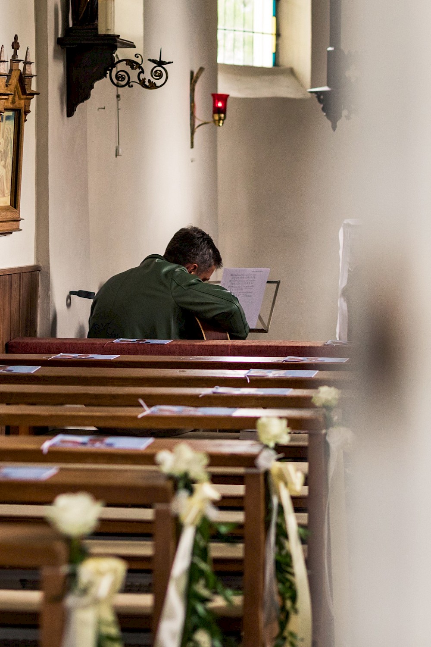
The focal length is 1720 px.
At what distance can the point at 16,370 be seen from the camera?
18.3ft

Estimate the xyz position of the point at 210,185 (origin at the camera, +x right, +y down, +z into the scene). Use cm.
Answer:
(-6, -151, 1878)

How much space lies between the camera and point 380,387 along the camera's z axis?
2064 mm

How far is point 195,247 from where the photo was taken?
28.9 feet

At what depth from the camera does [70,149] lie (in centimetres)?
900

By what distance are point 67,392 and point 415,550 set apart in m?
2.68

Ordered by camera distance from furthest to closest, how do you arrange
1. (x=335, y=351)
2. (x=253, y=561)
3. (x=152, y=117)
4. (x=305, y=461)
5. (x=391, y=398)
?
(x=152, y=117)
(x=335, y=351)
(x=305, y=461)
(x=253, y=561)
(x=391, y=398)

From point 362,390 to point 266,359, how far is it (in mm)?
4489

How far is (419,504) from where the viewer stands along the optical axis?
216 centimetres

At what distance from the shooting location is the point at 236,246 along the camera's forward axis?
793 inches

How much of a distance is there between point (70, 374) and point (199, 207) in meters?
12.1

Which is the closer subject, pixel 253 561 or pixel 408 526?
pixel 408 526

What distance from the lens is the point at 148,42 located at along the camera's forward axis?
12.9 meters

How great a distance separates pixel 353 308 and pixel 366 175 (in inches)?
239

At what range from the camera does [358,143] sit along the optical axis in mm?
2021

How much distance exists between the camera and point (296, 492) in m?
3.29

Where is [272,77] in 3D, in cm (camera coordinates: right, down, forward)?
(67, -290, 2023)

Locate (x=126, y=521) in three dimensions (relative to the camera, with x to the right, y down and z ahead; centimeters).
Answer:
(-21, 47, 408)

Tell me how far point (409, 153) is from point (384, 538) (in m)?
0.54

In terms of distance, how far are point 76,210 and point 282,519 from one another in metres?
5.85

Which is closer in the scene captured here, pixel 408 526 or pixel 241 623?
pixel 408 526

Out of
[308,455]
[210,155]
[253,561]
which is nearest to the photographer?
[253,561]

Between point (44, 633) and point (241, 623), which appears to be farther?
point (241, 623)
